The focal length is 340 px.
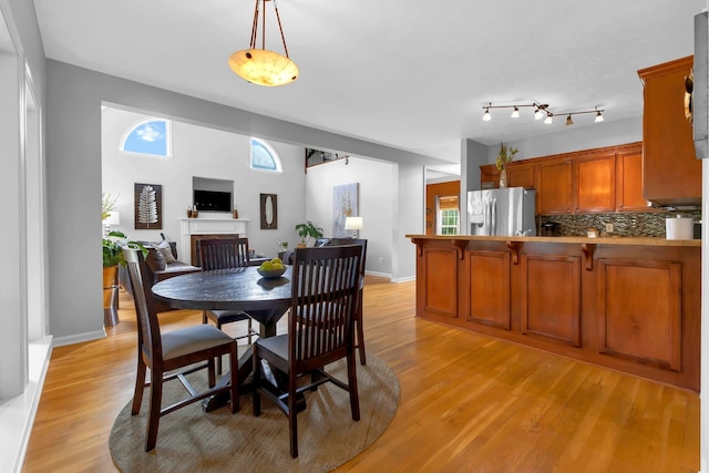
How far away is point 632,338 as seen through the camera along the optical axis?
2443mm

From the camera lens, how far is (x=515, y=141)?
561 centimetres

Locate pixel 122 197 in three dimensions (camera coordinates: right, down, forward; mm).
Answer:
(-4383, -732, 6391)

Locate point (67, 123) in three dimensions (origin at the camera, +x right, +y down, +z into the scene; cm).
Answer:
(-250, -98, 294)

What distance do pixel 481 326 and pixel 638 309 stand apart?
4.08 feet

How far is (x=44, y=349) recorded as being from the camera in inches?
100.0

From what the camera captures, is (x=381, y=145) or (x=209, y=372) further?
(x=381, y=145)

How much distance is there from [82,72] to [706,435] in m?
4.57

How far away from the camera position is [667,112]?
7.47 feet

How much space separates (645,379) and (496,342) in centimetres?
103

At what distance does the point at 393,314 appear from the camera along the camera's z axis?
161 inches

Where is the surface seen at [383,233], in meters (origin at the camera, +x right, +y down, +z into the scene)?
(0.62, -0.07, 7.12)

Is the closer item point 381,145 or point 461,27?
point 461,27

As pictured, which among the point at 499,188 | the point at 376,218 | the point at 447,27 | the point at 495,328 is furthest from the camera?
the point at 376,218

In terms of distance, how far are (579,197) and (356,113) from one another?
3353mm

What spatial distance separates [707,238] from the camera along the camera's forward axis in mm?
1082

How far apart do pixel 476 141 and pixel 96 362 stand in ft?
18.7

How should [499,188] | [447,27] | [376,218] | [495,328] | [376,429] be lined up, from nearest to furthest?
1. [376,429]
2. [447,27]
3. [495,328]
4. [499,188]
5. [376,218]

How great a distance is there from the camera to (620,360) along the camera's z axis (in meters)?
2.49

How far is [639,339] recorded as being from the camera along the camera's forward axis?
94.8 inches

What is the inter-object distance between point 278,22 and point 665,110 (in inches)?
107

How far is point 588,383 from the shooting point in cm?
229

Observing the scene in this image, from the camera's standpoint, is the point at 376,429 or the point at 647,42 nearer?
the point at 376,429
